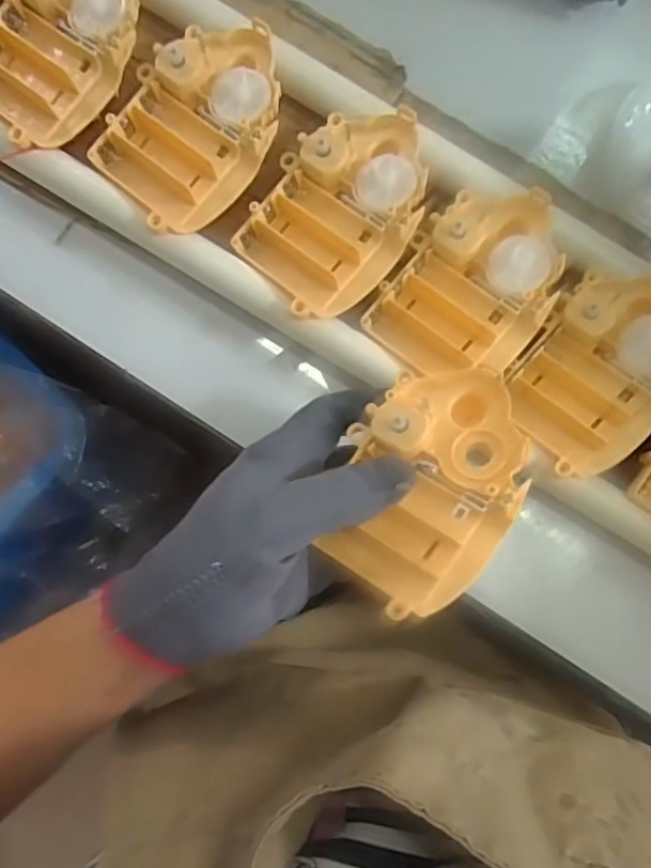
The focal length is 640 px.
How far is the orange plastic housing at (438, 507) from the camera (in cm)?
26.4
